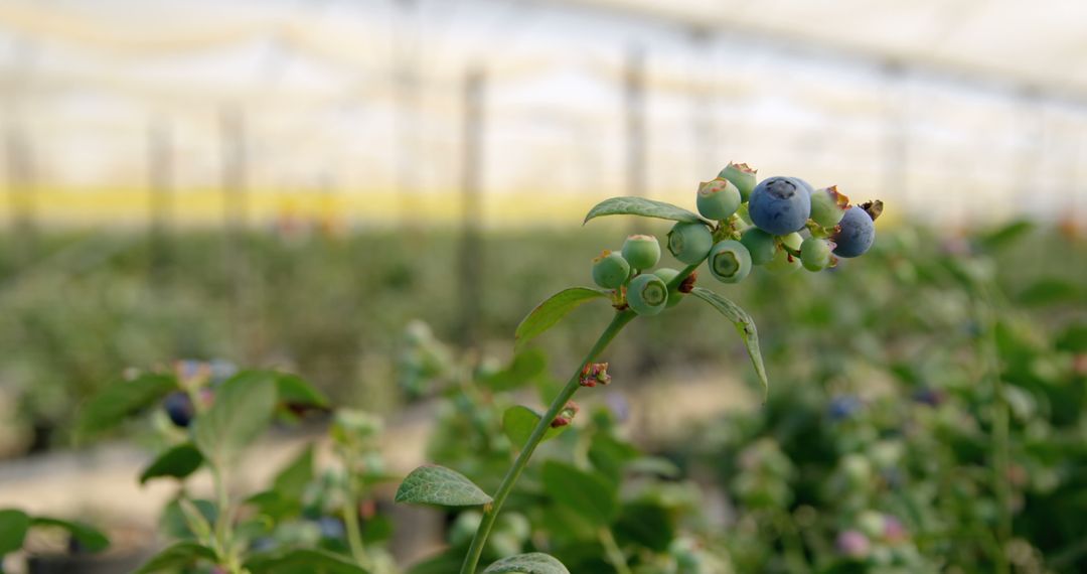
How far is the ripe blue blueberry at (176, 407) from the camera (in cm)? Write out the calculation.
Edges: (179, 391), (179, 427)
Real size: about 2.4 cm
Apparent size = 427 - 391 = 36 px
Focal length: about 960 px
Depth = focal length * real size / apparent size = 960 * 2.4 / 36 = 64.0 cm
